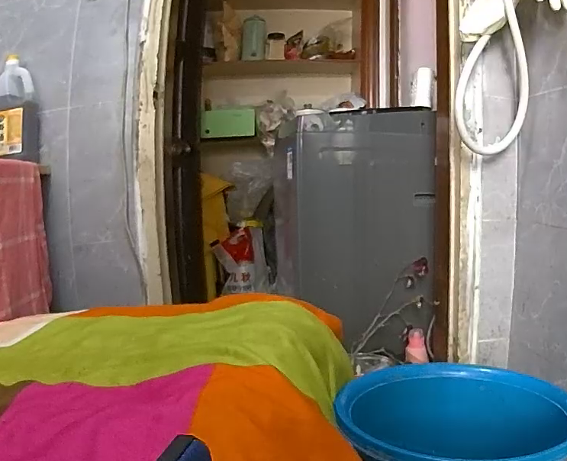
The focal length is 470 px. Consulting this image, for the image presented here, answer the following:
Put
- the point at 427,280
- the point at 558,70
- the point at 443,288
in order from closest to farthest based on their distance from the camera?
the point at 558,70 < the point at 443,288 < the point at 427,280

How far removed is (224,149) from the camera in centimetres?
212.0

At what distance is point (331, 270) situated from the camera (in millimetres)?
1388

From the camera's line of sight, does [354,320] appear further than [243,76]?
No

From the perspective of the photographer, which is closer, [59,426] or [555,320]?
[59,426]

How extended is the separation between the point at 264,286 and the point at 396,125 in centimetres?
88.1

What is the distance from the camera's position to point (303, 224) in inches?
54.09

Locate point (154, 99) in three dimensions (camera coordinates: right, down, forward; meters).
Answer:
(-0.288, -0.284, 0.969)

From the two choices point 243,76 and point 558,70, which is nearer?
point 558,70

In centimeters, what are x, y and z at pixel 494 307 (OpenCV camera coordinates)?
(50.2, 18.1, 103.4)

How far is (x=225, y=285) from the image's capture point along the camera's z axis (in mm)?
1913

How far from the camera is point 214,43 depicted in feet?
7.103

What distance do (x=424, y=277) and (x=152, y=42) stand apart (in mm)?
1001

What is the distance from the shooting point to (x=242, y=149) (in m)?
2.129

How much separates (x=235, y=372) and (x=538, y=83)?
91.0 cm

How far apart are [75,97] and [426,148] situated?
1001 millimetres

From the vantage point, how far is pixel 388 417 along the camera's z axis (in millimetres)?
536

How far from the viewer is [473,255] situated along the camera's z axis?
1.026m

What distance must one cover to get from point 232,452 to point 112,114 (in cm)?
86.5

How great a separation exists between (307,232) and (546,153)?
71.5cm

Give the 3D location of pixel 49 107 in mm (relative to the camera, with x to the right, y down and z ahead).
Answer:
(-531, -284, 931)

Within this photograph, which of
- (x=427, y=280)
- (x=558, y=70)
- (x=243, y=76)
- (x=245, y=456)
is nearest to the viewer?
(x=245, y=456)

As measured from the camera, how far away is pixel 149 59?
3.124ft
